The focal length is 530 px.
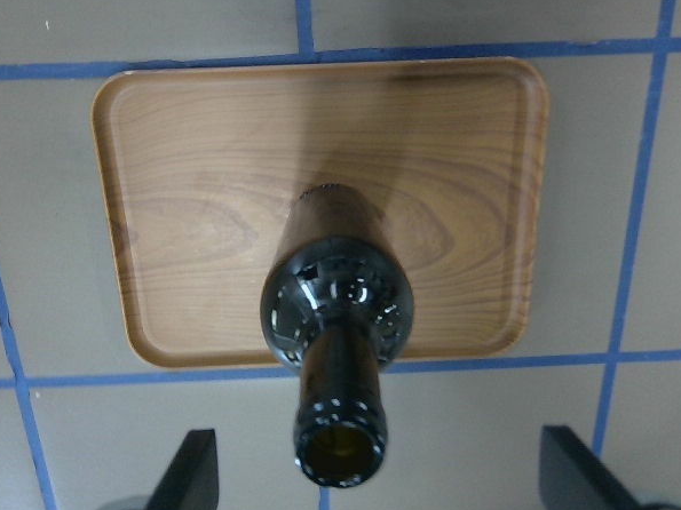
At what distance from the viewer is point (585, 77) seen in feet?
1.205

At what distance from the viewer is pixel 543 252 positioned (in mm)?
408

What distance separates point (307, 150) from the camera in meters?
0.374

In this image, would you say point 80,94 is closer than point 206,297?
Yes

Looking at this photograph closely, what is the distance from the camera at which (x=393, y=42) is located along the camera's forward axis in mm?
354

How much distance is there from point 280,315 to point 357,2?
224 mm

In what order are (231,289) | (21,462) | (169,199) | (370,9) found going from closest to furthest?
(370,9) → (169,199) → (231,289) → (21,462)

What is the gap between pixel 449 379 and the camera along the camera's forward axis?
442mm

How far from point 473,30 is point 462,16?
0.011 m

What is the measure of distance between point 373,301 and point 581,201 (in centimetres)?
24.3

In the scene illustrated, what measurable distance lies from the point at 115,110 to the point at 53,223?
3.83 inches

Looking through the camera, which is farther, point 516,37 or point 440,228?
point 440,228

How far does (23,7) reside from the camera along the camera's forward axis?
0.337m

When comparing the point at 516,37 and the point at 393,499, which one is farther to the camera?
the point at 393,499

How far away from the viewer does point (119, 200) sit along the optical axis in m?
0.378

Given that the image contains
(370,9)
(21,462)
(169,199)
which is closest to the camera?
(370,9)

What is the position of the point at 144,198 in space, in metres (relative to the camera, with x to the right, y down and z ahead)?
(-0.140, -0.041, 0.378)

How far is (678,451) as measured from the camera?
0.478m

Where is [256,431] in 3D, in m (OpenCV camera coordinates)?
(-0.071, 0.150, 0.450)

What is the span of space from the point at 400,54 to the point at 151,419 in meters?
0.347

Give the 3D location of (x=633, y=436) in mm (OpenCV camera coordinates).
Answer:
(257, 159, 470)

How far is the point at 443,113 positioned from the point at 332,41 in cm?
9.0

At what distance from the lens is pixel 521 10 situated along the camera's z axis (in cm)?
35.2
